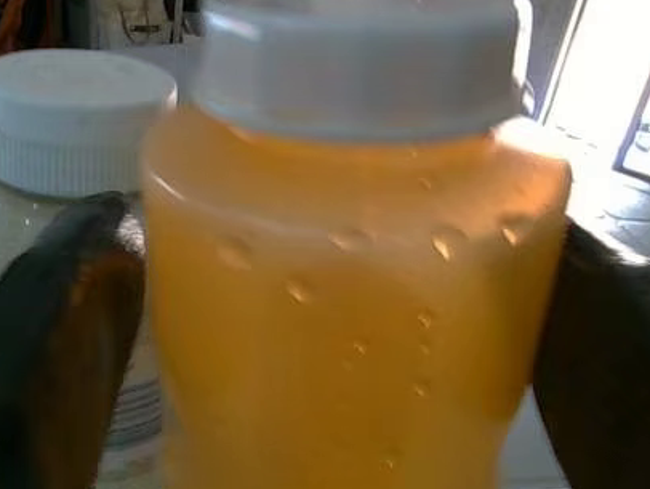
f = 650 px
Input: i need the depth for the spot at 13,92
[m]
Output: 0.118 metres, roughly.
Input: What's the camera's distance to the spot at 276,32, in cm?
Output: I'd say 6.3 centimetres.
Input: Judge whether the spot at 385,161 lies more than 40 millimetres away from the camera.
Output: yes
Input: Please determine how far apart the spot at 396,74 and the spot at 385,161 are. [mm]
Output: About 11 millimetres apart.
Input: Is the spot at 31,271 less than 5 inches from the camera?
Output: yes
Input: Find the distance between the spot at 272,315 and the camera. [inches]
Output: The camera is 2.8 inches from the spot at 272,315.
